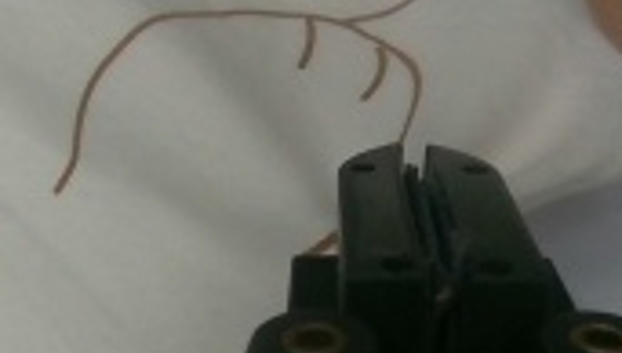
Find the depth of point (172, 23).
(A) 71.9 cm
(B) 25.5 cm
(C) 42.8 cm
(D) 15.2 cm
(D)
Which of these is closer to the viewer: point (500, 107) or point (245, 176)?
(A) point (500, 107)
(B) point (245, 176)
(B)
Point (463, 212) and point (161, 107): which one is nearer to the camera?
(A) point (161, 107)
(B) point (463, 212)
(B)
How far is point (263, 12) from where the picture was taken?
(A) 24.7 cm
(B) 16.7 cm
(B)
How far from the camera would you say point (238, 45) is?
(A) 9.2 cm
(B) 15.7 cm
(B)
